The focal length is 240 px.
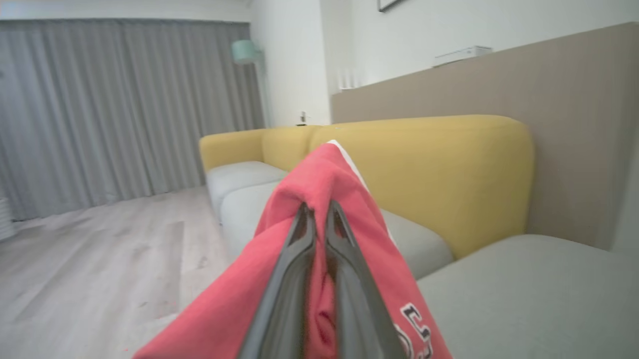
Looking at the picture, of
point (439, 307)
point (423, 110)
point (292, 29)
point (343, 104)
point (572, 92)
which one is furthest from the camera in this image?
point (292, 29)

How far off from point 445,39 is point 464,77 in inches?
17.79

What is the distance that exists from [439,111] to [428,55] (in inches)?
19.51

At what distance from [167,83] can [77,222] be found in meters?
1.792

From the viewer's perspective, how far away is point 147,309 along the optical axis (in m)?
1.021

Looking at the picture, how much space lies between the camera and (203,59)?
299.6 centimetres

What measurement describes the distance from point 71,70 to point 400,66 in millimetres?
3305

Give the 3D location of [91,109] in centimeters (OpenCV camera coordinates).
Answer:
(-251.8, -89.5, 257.2)

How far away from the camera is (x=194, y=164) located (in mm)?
3179

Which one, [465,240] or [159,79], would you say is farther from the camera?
[159,79]

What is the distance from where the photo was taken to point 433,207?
0.798m

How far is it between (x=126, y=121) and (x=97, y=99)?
13.33 inches

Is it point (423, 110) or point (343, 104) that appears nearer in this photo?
point (423, 110)

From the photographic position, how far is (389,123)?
1.027m

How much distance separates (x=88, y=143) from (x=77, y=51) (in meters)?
0.980

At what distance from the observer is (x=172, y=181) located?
3091 mm

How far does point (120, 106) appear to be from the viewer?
2694mm

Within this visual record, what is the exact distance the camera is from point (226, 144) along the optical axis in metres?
2.536

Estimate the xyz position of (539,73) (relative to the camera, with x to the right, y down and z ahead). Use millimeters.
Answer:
(673, -359, 715)

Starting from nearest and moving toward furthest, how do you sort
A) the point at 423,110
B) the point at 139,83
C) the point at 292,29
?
1. the point at 423,110
2. the point at 292,29
3. the point at 139,83

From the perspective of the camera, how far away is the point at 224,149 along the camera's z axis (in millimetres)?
2540

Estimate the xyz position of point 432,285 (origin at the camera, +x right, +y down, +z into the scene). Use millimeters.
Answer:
(225, 192, 484)

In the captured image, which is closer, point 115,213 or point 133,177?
point 115,213
